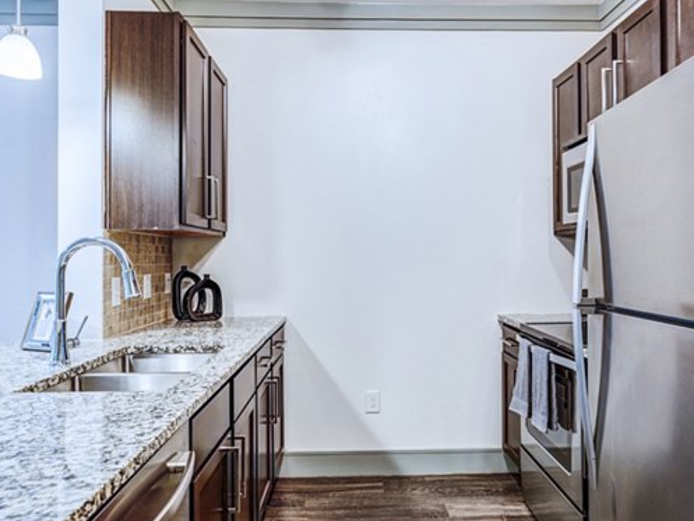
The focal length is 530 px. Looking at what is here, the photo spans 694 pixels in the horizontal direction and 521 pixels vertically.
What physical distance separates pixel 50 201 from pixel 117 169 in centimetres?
89

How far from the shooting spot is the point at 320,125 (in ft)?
10.1

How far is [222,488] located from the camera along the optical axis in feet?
5.45

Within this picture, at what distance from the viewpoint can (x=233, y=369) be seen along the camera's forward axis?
1686 millimetres

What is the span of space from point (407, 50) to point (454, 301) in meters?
1.50

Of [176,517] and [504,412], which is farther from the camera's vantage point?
[504,412]

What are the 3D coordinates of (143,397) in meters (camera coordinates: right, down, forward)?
(-0.50, 0.33, 1.32)

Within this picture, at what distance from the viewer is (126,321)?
2.44 meters

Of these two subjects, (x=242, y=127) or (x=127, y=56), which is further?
(x=242, y=127)

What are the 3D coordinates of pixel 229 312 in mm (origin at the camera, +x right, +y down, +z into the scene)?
(-676, 299, 3086)

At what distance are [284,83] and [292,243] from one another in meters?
0.94

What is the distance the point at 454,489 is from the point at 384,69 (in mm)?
2404

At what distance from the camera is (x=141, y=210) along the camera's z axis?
2251 mm

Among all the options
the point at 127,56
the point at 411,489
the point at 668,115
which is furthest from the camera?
the point at 411,489

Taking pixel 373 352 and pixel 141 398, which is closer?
pixel 141 398

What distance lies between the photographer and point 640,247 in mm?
1273

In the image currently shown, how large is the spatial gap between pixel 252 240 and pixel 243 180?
35 centimetres

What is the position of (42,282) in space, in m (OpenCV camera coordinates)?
(-1.61, 0.12, 2.88)

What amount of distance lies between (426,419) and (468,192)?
1353 mm

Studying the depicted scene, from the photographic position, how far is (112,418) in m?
1.14

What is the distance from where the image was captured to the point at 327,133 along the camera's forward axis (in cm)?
307

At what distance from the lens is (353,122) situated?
3.07 m

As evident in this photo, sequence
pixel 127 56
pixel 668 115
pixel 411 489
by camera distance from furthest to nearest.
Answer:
pixel 411 489, pixel 127 56, pixel 668 115
